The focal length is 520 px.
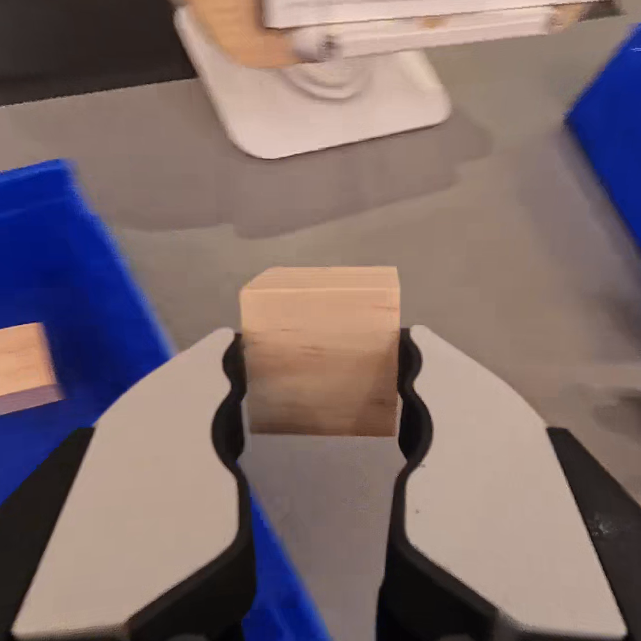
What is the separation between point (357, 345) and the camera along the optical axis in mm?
125

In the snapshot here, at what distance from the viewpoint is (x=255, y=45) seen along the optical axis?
31.9 cm

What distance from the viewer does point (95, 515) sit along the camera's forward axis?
0.07 m

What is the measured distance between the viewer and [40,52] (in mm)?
425

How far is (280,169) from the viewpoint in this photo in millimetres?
447

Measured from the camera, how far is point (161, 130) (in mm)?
429

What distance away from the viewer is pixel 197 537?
0.229 ft

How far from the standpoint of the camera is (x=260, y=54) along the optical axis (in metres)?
0.32

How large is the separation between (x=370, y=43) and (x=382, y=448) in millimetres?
267

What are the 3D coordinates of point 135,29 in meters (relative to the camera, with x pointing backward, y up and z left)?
(-0.460, 0.238, 0.155)

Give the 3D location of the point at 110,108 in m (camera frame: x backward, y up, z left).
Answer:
(-0.424, 0.161, 0.164)

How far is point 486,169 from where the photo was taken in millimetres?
517

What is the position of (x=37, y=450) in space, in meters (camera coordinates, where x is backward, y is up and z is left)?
(-0.311, -0.082, 0.174)
